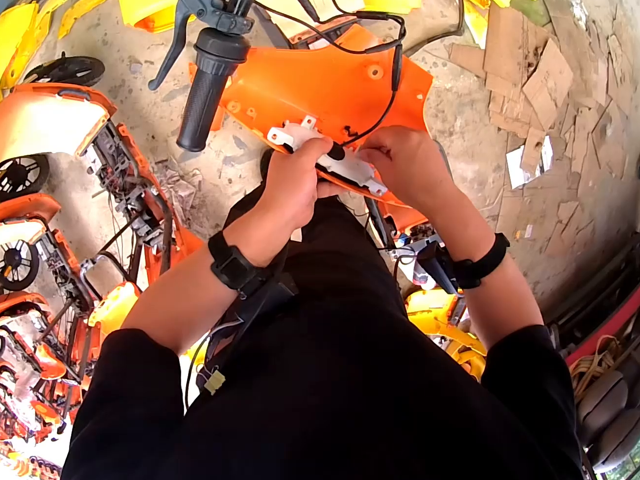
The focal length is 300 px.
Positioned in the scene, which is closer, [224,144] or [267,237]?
[267,237]

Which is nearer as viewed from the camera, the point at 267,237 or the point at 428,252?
the point at 267,237

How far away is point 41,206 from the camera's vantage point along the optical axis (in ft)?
3.225

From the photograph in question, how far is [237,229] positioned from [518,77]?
5.038ft

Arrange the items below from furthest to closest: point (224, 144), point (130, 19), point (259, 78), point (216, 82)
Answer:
point (224, 144)
point (130, 19)
point (259, 78)
point (216, 82)

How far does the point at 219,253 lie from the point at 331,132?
229mm

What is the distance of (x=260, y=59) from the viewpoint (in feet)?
1.011

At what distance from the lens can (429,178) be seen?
29.3 centimetres

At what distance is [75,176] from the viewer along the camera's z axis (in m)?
1.102

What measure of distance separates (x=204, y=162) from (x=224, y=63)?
3.342 ft

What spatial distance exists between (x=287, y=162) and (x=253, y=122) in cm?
7.2

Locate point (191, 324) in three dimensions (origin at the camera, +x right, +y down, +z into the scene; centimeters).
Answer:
(-13.4, 9.1, 28.8)

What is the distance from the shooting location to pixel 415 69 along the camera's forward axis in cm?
30.2

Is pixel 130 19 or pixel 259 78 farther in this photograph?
pixel 130 19

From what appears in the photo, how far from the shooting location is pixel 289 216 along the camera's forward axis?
1.012ft

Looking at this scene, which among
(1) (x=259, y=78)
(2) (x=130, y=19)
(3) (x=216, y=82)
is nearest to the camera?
(3) (x=216, y=82)

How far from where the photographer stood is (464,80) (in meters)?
1.120

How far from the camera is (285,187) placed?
0.301 metres

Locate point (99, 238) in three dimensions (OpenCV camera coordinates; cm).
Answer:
(-114.1, 0.9, 126.4)

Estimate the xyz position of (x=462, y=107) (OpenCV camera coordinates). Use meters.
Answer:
(0.669, -0.586, 1.167)

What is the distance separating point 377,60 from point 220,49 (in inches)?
7.55

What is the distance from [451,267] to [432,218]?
7.5 centimetres

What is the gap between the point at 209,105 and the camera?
272 mm
